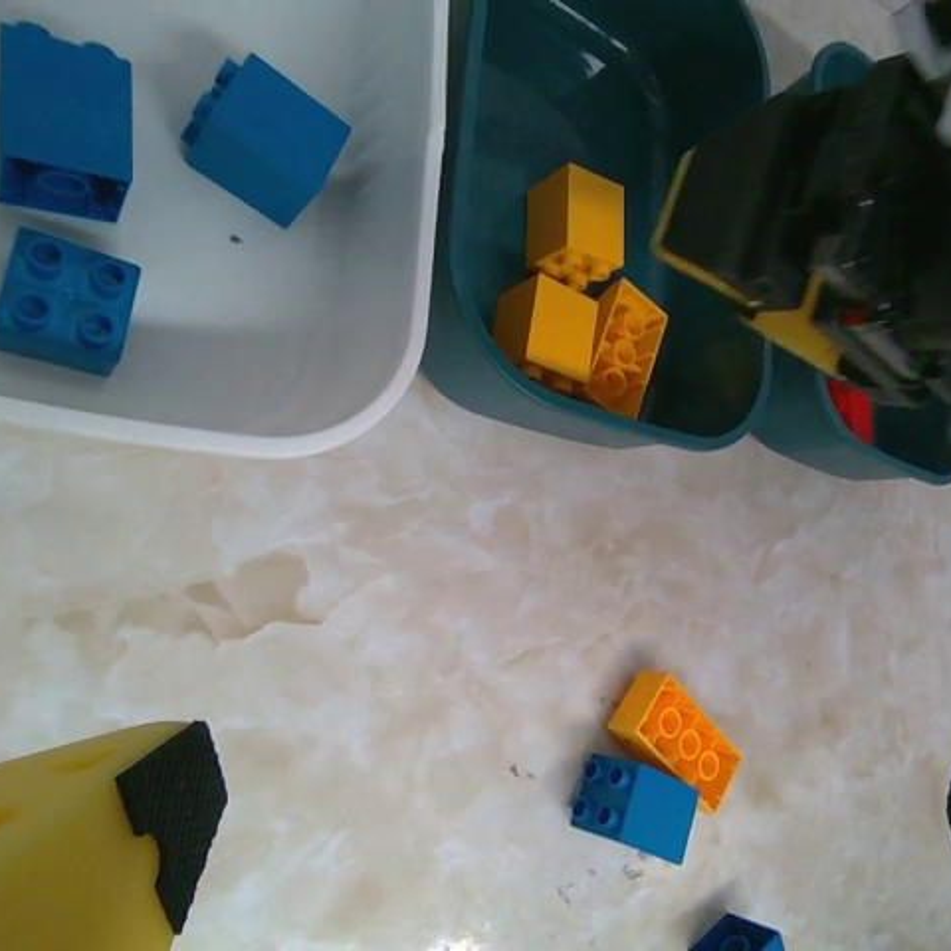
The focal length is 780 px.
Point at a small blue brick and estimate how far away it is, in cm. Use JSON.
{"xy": [66, 302], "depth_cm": 22.0}
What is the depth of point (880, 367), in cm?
24.4
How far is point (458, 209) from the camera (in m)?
0.258
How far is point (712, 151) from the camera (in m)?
0.245
